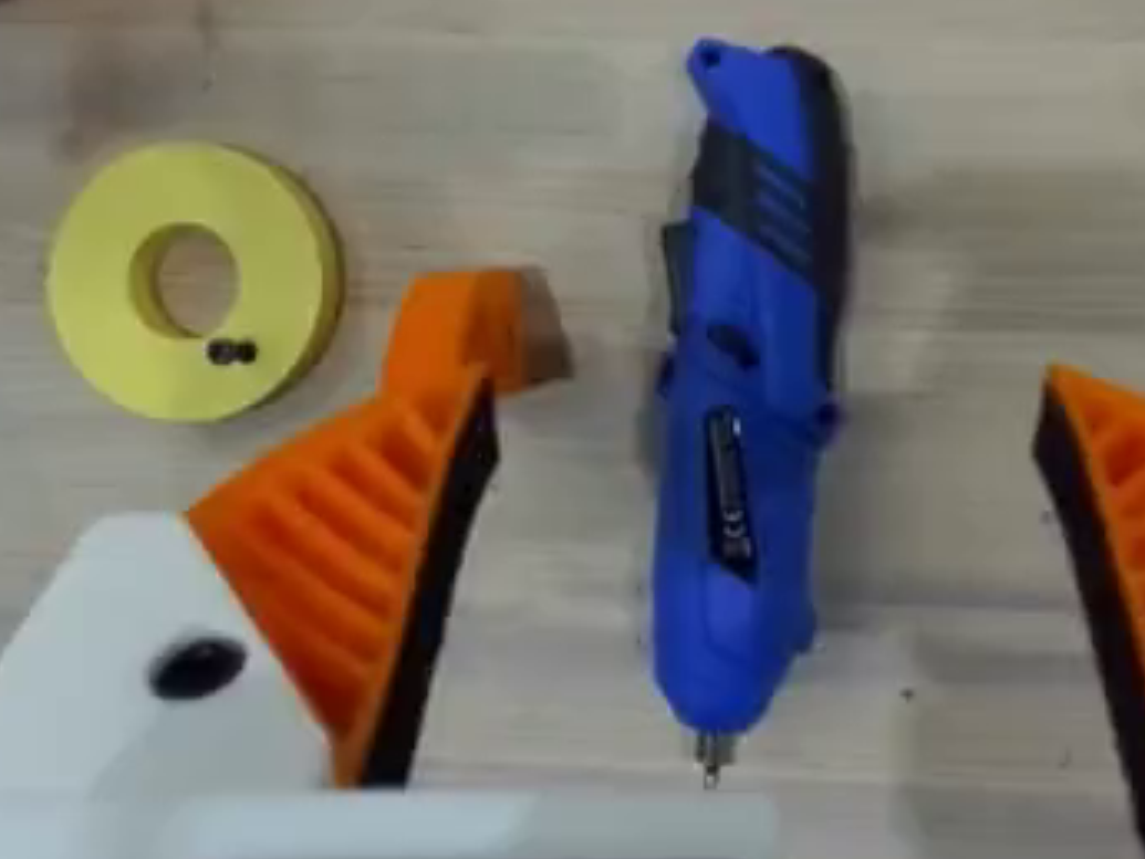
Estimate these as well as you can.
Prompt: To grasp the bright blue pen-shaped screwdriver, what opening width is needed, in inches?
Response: Around 2.1 inches, I'd say.

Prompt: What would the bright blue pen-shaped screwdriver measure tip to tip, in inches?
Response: 8.5 inches.

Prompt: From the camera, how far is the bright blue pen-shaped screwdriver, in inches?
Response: That's 13.6 inches.

